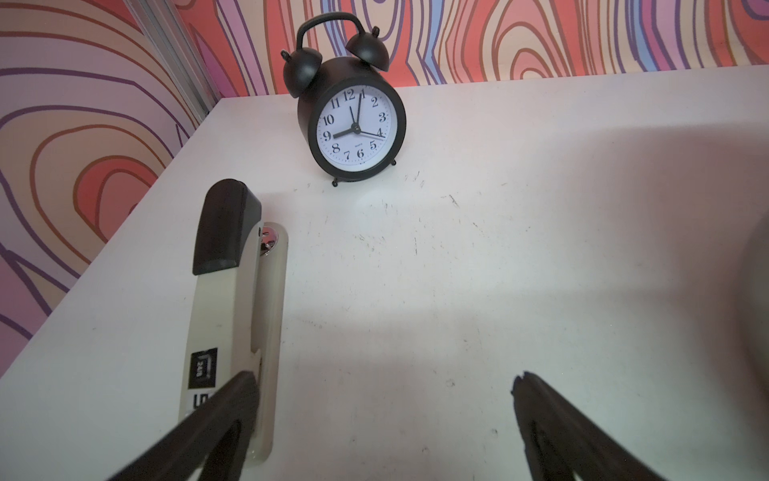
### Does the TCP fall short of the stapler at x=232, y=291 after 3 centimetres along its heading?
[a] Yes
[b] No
a

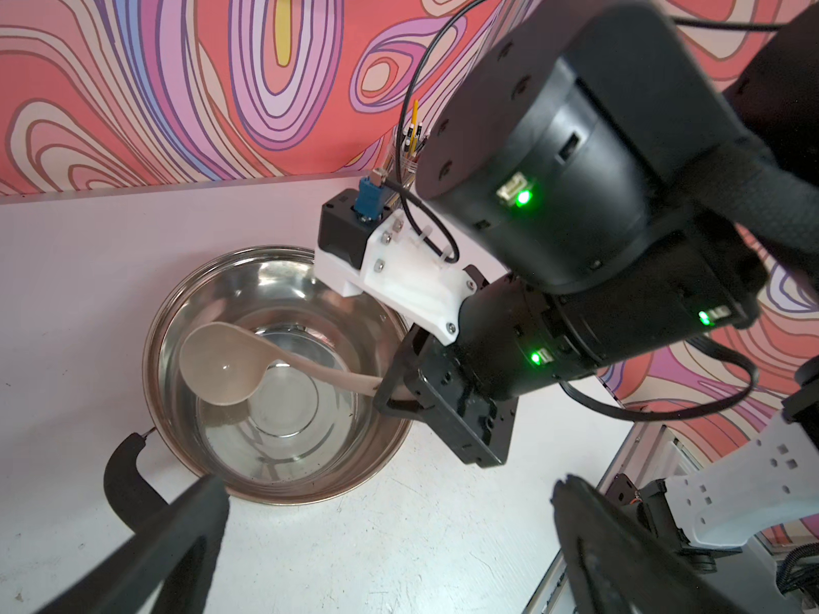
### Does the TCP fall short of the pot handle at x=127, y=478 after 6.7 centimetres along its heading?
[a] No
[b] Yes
b

